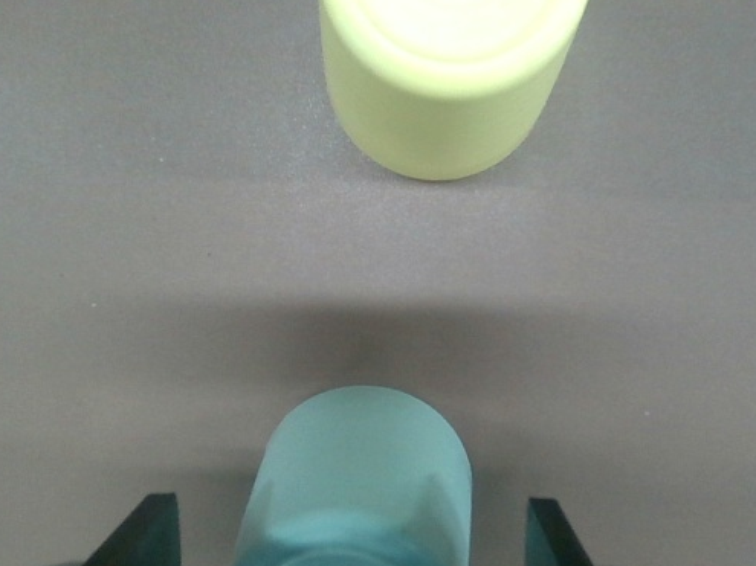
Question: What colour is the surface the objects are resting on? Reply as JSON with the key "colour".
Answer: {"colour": "grey"}

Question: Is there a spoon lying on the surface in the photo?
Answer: No, there isn't.

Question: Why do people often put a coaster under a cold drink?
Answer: A coaster catches the moisture that forms on the glass and protects the table from marks.

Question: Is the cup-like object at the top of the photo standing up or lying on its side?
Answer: It is standing up on the surface.

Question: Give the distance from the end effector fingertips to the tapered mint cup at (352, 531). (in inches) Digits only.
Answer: 1.4

